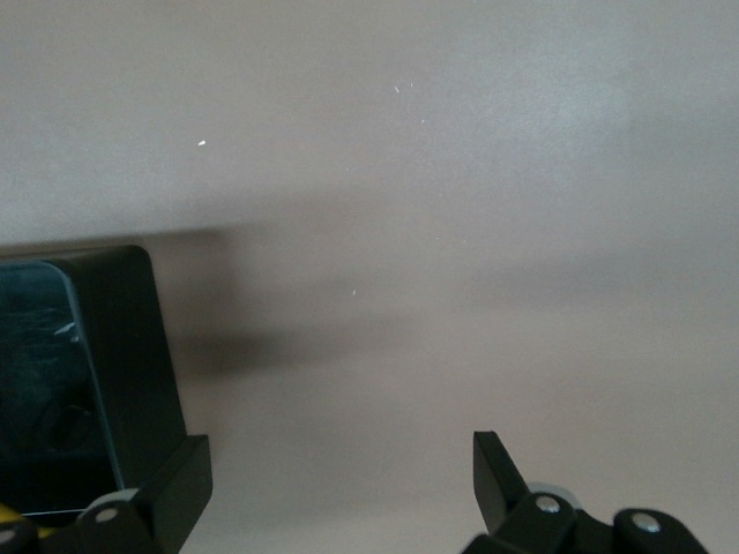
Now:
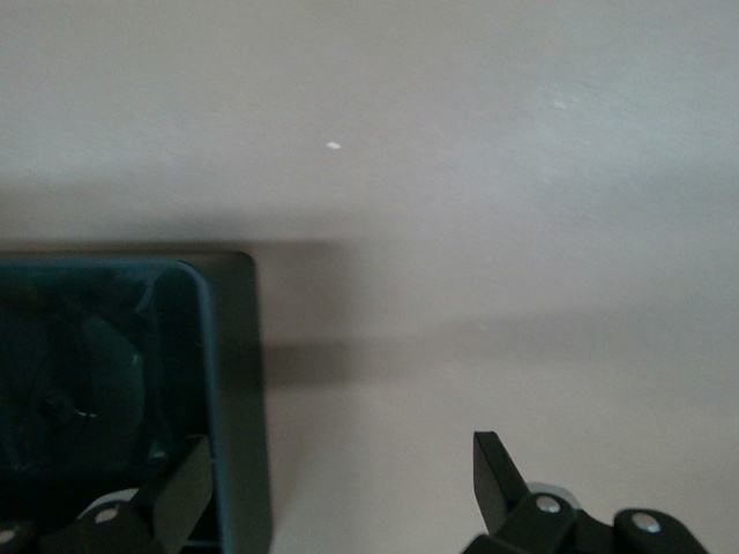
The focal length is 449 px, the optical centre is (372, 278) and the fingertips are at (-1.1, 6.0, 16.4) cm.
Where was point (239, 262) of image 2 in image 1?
[131, 256]
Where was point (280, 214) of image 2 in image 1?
[165, 208]
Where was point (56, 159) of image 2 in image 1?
out of view
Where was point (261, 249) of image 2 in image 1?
[153, 241]
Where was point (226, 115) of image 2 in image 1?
[101, 123]
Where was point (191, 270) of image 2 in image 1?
[55, 269]
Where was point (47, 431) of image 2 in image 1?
out of view
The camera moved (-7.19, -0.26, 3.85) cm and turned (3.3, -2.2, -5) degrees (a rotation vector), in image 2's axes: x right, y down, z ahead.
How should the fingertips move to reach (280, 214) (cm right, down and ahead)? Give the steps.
Match in image 1: (165, 208)
Lens distortion: small
Corrected for the turn = (165, 208) rotated by (-3.3, 2.2, 5) degrees = (193, 219)
Shift in x = 193 - 280 = -87 px
Pixels from centre = 193 - 372 = -179 px
Depth = (focal length * move right - pixels from centre * move ahead) / shift = (449 * (-7.19) - (-179) * 3.85) / (-87) = (-3228.31 - (-689.15)) / (-87) = -2539.16 / (-87) = 29.2 cm
Right of the camera = (x - centre x) * depth / focal length = (280 - 372) * 29.2 / 449 = -6.0 cm
Down from the camera = (y - centre y) * depth / focal length = (214 - 278) * 29.2 / 449 = -4.2 cm
Offset = (right, down, depth) - fingertips = (-6.0, -4.2, 29.2) - (-1.1, 6.0, 16.4) = (-4.9, -10.2, 12.8) cm
Between the fingers? no
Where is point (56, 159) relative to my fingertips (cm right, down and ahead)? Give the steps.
Match in image 1: out of view, so can't triangulate
Estimated depth ~ 28.3 cm
Right of the camera ~ -20.2 cm
Down from the camera ~ -7.6 cm
Offset = (right, down, depth) - fingertips = (-20.2, -7.6, 28.3) - (-1.1, 6.0, 16.4) = (-19.1, -13.6, 11.9) cm
Between the fingers? no
